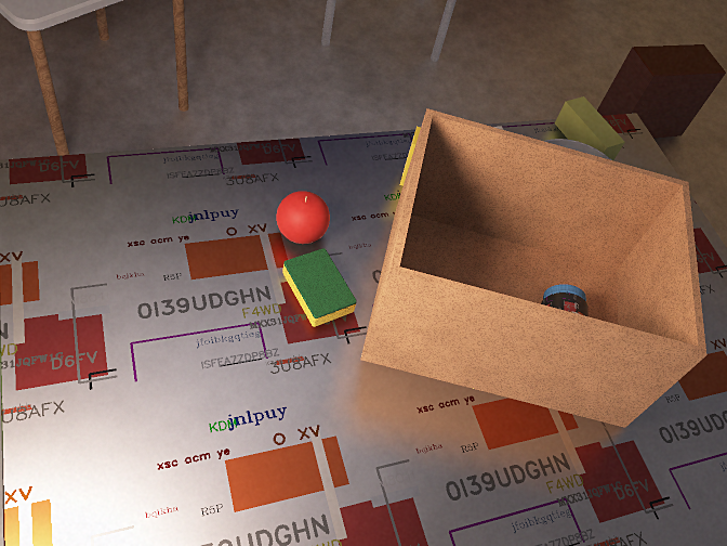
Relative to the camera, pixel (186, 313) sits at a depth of 1.022 metres.
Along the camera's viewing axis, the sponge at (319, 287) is 1.048 metres out.
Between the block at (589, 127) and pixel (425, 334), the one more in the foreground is pixel (425, 334).
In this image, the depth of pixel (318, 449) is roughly 0.937 metres.
